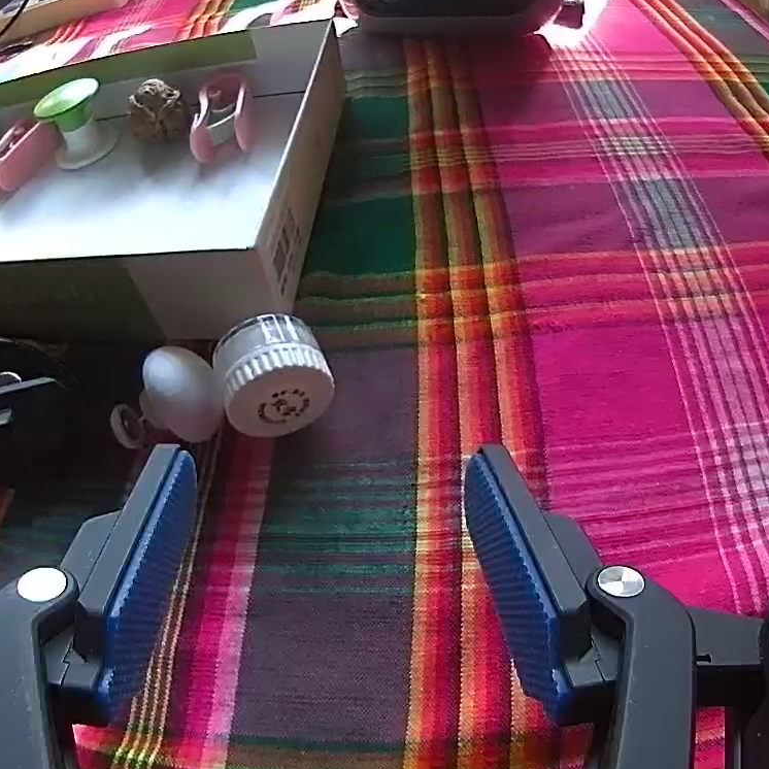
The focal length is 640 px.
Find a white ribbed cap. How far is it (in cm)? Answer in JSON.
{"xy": [274, 373], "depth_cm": 14.1}
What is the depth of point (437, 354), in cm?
16.7
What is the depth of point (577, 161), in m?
0.212
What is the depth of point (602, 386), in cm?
14.9
